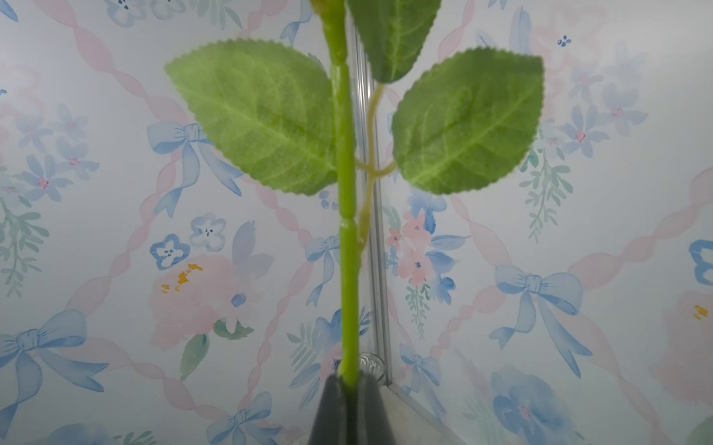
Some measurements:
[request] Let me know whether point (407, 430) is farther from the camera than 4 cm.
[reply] Yes
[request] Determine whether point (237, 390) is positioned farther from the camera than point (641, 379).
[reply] Yes
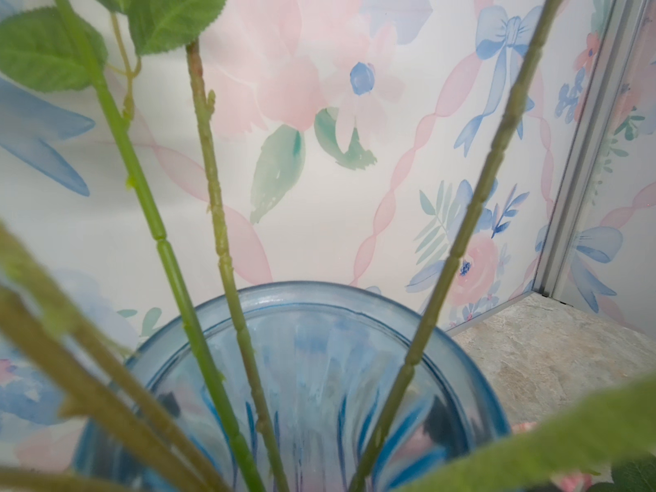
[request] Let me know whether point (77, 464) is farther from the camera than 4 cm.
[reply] Yes
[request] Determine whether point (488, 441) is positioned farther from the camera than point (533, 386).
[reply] No
